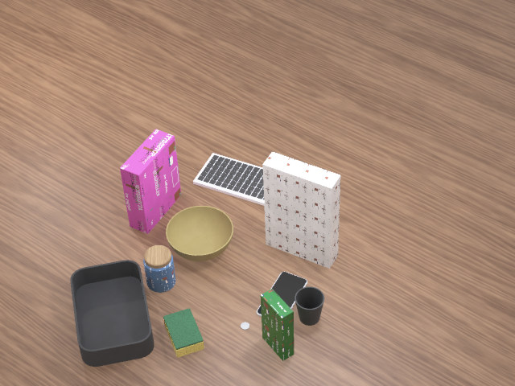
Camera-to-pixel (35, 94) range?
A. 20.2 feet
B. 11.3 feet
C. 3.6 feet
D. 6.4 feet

B. 11.3 feet

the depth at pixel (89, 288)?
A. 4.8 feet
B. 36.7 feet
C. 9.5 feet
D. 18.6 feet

C. 9.5 feet

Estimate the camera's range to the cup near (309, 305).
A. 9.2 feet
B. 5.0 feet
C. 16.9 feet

A. 9.2 feet

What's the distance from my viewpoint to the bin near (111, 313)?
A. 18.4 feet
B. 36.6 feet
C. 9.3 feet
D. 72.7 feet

C. 9.3 feet

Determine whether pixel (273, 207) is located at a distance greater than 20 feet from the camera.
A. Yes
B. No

B. No

